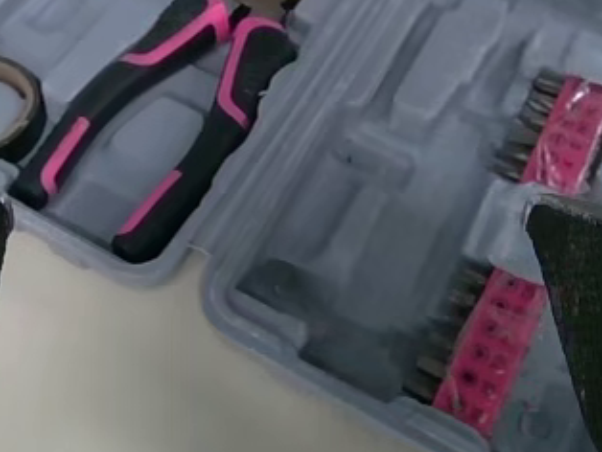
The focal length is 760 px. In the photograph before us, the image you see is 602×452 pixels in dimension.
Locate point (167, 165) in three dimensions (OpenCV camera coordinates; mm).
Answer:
(-43, -20, 241)

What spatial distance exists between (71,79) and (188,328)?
0.097 m

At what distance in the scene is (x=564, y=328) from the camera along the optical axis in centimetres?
10.1

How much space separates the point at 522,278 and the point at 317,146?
7.2 centimetres

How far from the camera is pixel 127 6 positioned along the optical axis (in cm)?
26.7

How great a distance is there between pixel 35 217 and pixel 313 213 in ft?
0.280

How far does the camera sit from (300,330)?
21.3 cm

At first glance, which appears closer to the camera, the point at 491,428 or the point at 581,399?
the point at 581,399

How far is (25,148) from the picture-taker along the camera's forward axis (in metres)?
0.243

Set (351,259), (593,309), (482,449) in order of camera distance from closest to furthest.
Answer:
(593,309), (482,449), (351,259)

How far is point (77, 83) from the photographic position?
249 mm

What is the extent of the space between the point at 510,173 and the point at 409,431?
0.091m

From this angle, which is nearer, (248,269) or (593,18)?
(248,269)

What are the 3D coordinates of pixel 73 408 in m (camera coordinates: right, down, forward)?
(-0.064, 0.051, 0.209)

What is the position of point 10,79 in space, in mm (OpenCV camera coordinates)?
(-103, -52, 253)

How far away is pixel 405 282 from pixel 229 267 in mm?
53

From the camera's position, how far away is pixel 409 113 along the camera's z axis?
25.1 centimetres

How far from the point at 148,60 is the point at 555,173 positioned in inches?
5.36

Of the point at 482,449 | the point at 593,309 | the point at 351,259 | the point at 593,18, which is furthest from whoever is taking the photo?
the point at 593,18

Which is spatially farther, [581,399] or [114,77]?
[114,77]

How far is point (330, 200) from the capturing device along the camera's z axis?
0.787ft

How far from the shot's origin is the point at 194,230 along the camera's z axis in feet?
0.741

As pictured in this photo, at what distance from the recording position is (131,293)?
0.226m
